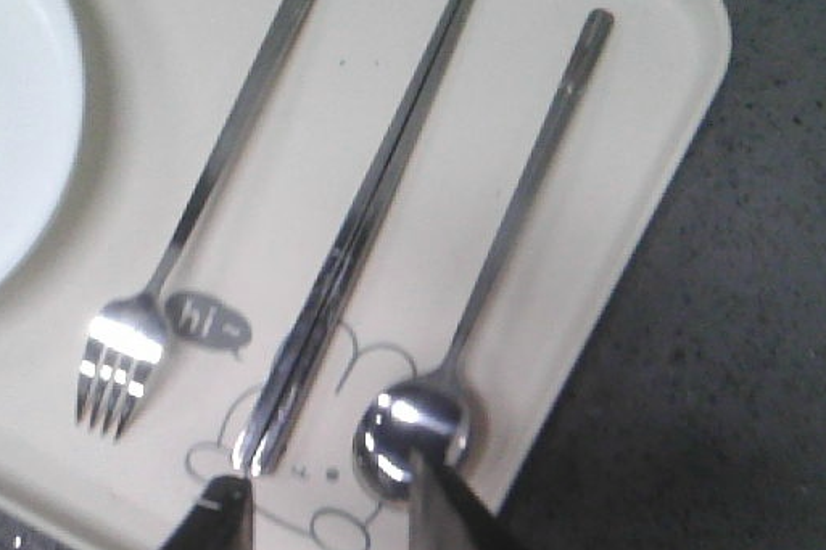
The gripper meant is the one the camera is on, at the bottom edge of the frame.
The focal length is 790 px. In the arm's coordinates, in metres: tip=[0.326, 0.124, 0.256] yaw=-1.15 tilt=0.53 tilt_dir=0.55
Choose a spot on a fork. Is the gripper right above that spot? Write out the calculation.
Fork: at (128, 333)
Where the gripper would land: (375, 485)
Gap right in the image ≈ -0.080 m
Gap up in the image ≈ 0.051 m
Image right, in the arm's axes = (cos(yaw), sin(yaw)) = (cos(-1.15), sin(-1.15)) = (0.408, -0.913)
Image up, in the arm's axes = (-sin(yaw), cos(yaw)) = (0.913, 0.408)
Move = gap right × image right + gap up × image up = -0.080 × (0.408, -0.913) + 0.051 × (0.913, 0.408) = (0.014, 0.094) m
Target = tip + move = (0.326, 0.124) + (0.014, 0.094) = (0.340, 0.218) m
Length of the move = √(0.014² + 0.094²) = 0.095 m
Lined up (within 0.02 m)? 0.095 ≥ 0.02, so no
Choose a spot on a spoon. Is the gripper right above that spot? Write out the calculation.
Spoon: at (421, 417)
Where the gripper would land: (375, 485)
Gap right in the image ≈ 0.016 m
Gap up in the image ≈ 0.021 m
Image right, in the arm's axes = (cos(yaw), sin(yaw)) = (cos(-1.15), sin(-1.15)) = (0.408, -0.913)
Image up, in the arm's axes = (-sin(yaw), cos(yaw)) = (0.913, 0.408)
Move = gap right × image right + gap up × image up = 0.016 × (0.408, -0.913) + 0.021 × (0.913, 0.408) = (0.026, -0.006) m
Target = tip + move = (0.326, 0.124) + (0.026, -0.006) = (0.352, 0.118) m
Length of the move = √(0.026² + (-0.006)²) = 0.027 m
Lined up (within 0.02 m)? 0.027 ≥ 0.02, so no
